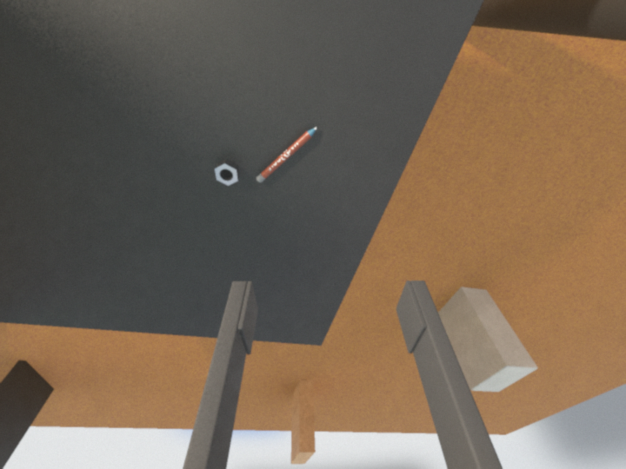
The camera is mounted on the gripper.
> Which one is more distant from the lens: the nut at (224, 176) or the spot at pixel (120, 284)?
the spot at pixel (120, 284)
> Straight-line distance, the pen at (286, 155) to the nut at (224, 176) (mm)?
105 millimeters
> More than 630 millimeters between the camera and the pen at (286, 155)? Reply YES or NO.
NO
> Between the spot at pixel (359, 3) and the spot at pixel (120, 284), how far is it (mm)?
665 millimeters
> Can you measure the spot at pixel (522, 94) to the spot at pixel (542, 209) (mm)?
702 millimeters
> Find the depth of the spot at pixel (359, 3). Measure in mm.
298 millimeters
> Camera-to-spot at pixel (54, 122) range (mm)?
366 millimeters
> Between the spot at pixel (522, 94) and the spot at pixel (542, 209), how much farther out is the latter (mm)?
381 millimeters
